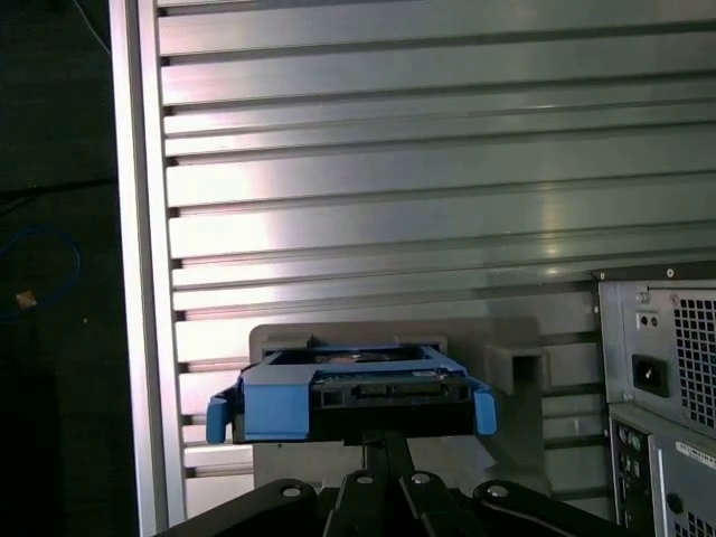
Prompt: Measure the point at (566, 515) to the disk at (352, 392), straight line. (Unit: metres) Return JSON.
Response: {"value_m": 0.101}

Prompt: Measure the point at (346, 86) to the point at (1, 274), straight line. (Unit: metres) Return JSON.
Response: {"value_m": 1.235}

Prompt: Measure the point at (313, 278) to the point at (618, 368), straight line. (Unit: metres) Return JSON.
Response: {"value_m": 0.238}

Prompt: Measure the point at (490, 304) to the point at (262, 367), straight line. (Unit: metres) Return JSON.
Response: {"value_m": 0.193}

